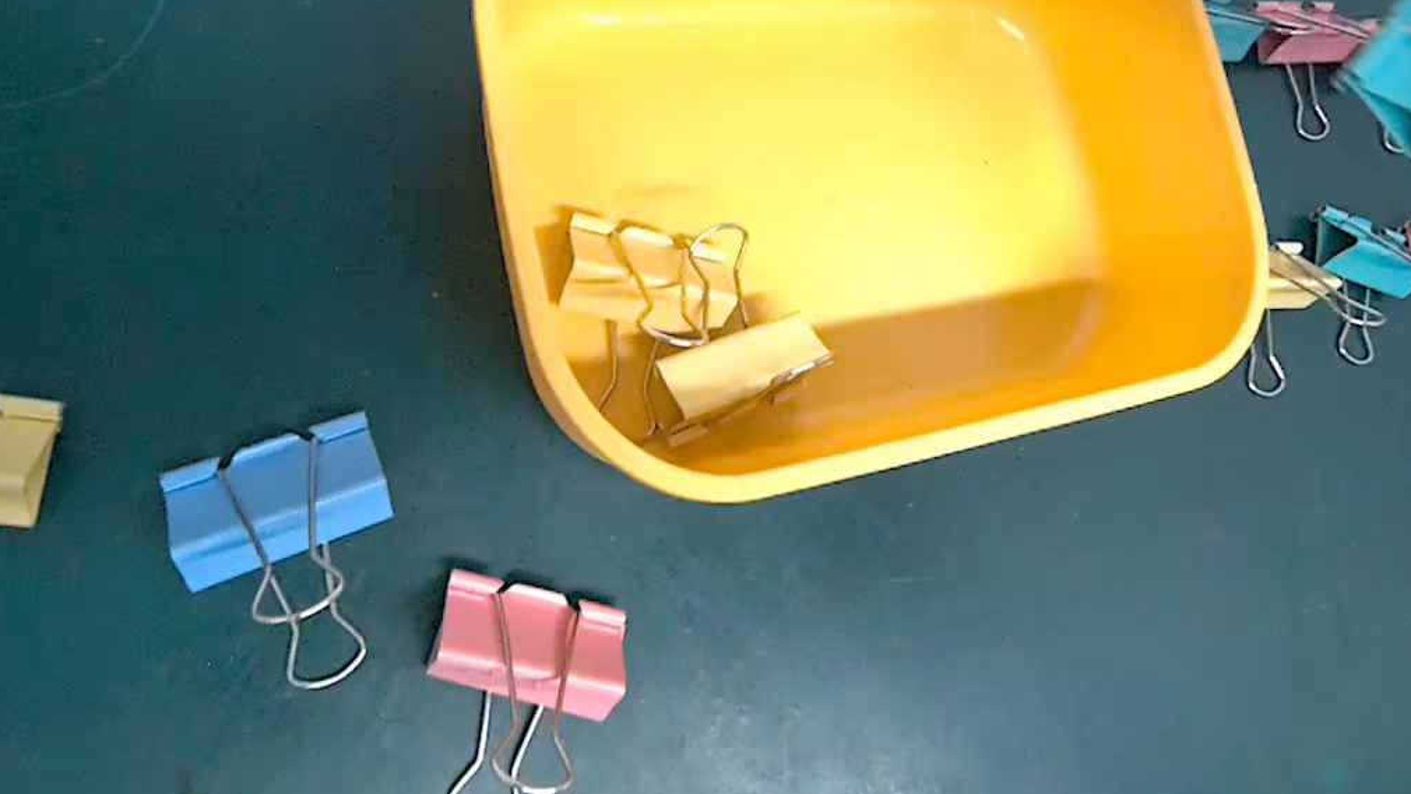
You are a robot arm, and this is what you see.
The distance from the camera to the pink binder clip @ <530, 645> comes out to 250 millimeters.
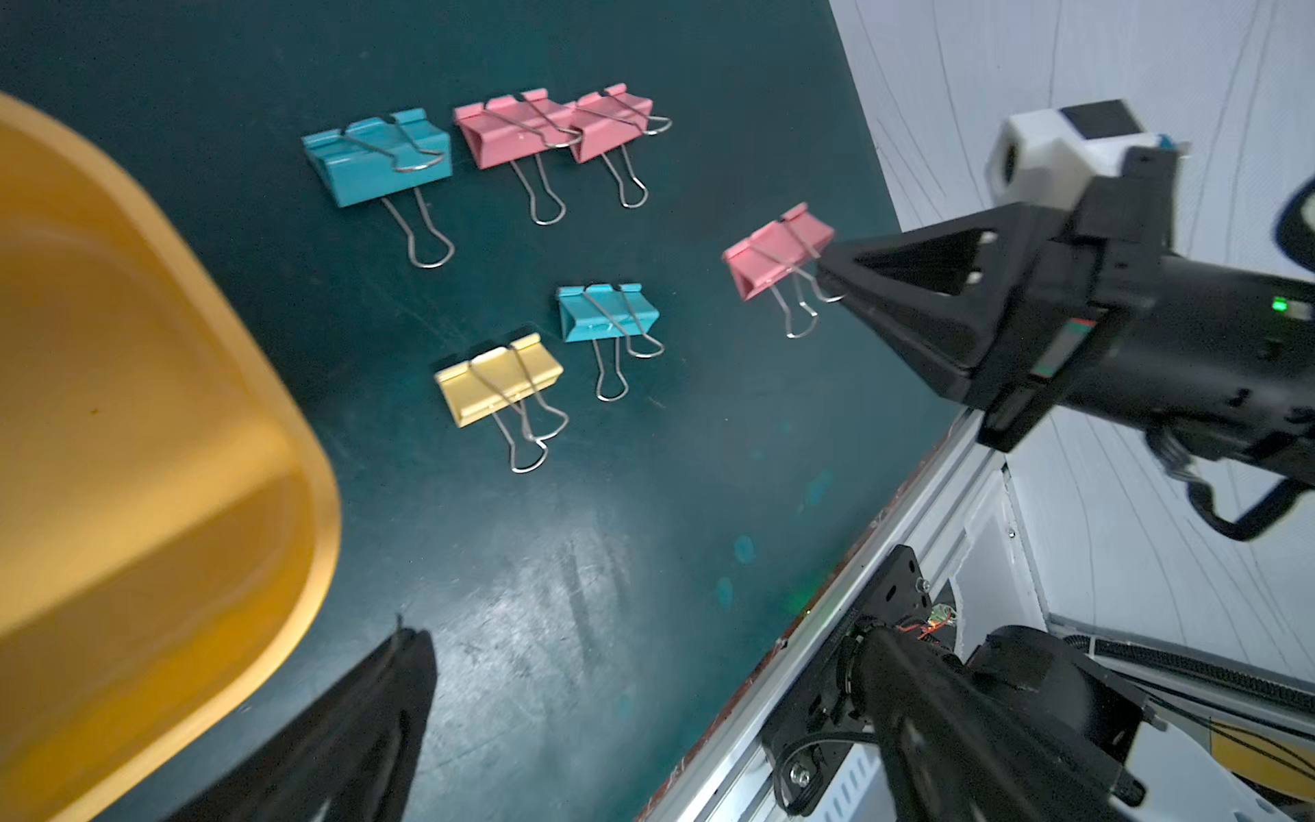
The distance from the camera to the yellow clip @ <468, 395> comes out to 208 millimeters.
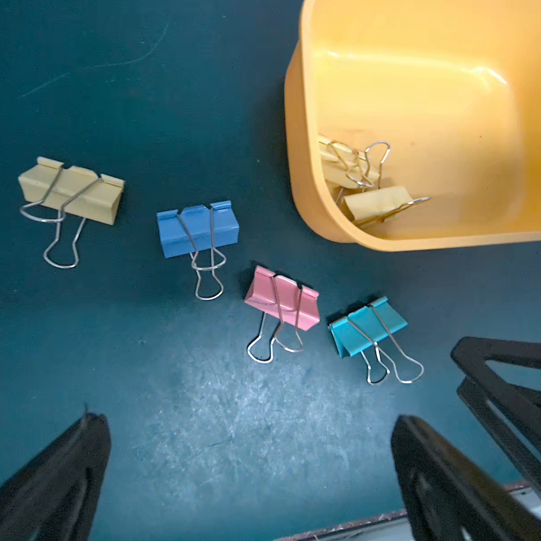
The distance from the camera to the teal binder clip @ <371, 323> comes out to 230 millimeters.
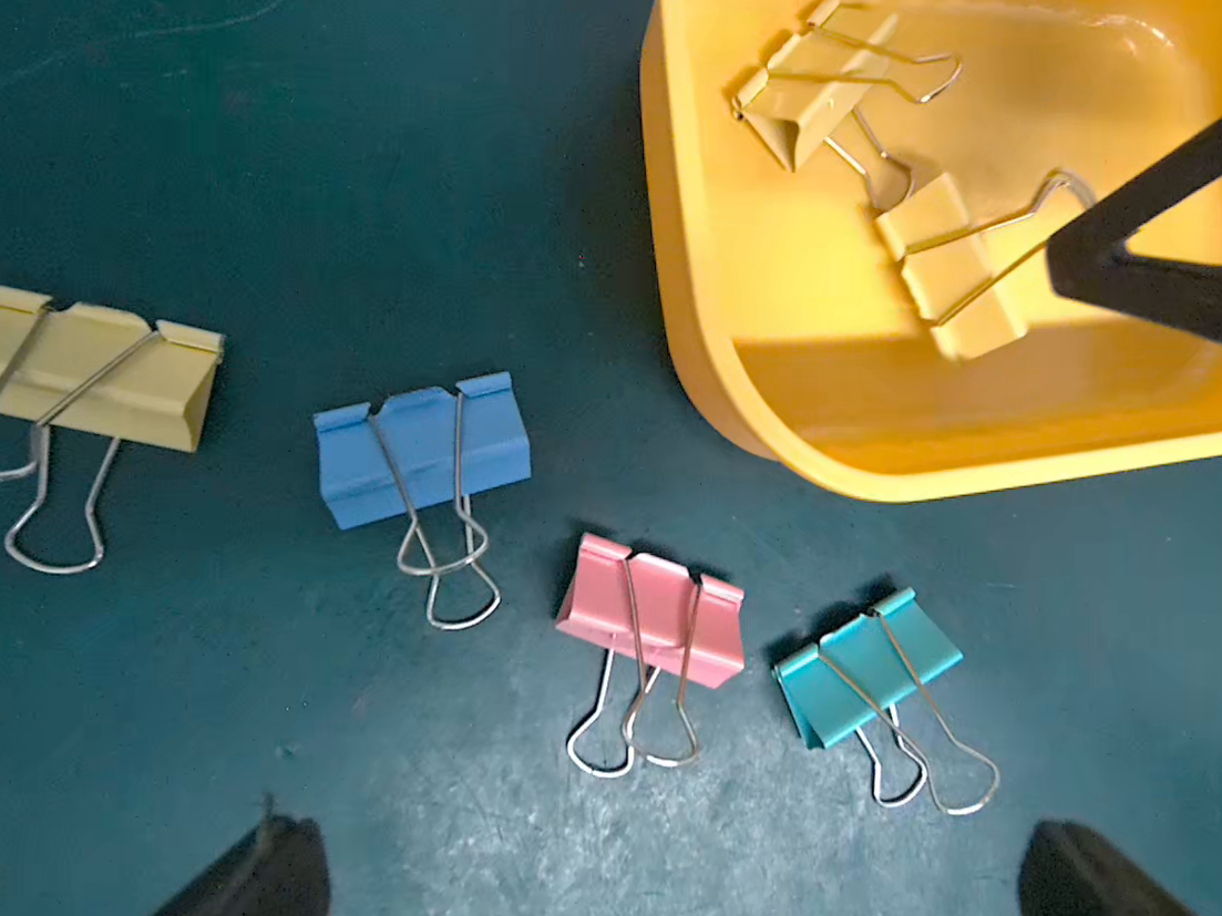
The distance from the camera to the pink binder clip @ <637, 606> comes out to 205 millimeters.
